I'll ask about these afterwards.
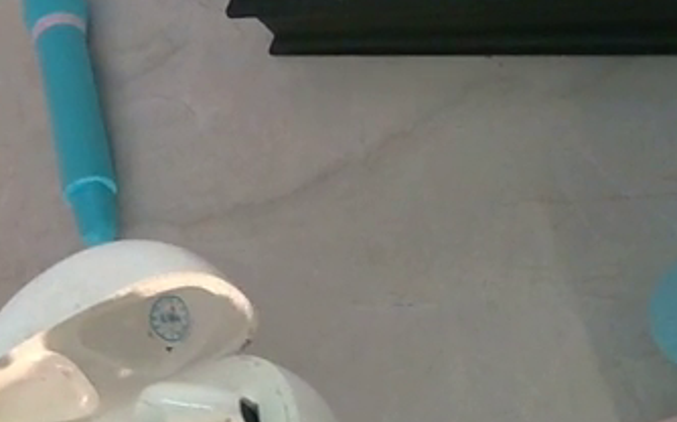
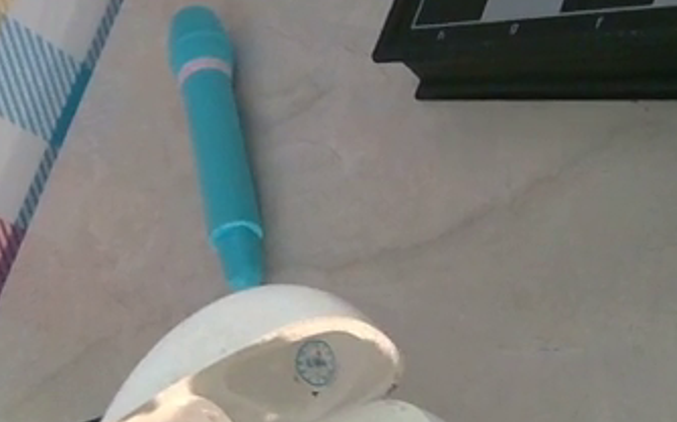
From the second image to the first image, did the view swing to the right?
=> Yes
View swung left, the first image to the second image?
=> Yes
